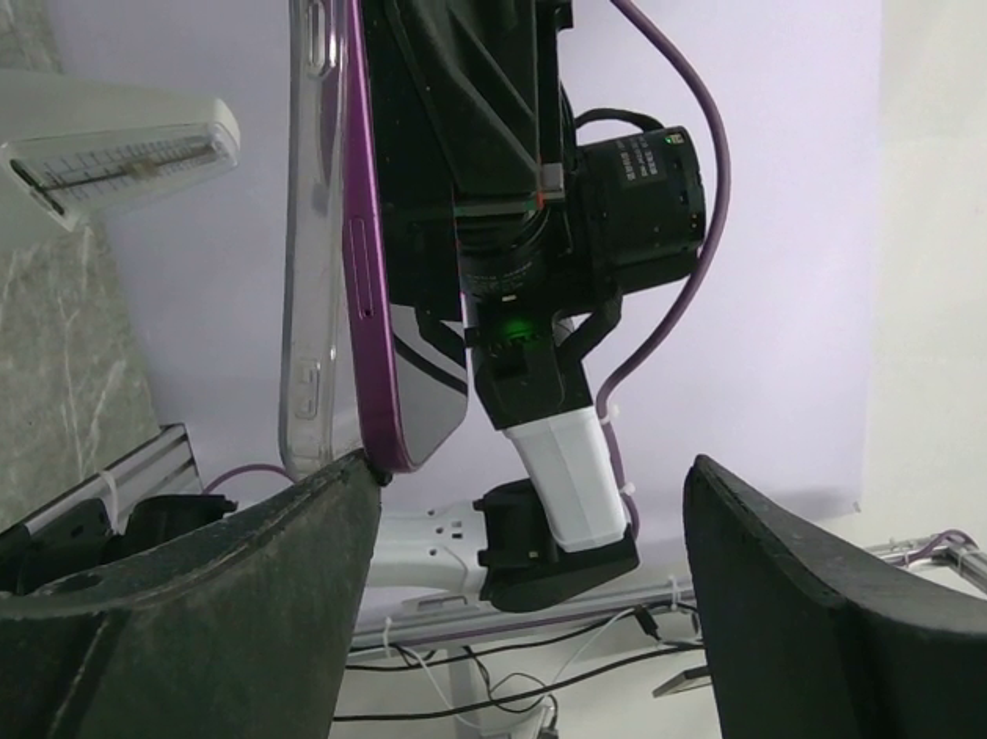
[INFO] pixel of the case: (305, 236)
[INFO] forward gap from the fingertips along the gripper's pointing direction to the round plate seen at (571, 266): no round plate visible
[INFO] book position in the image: not in this picture
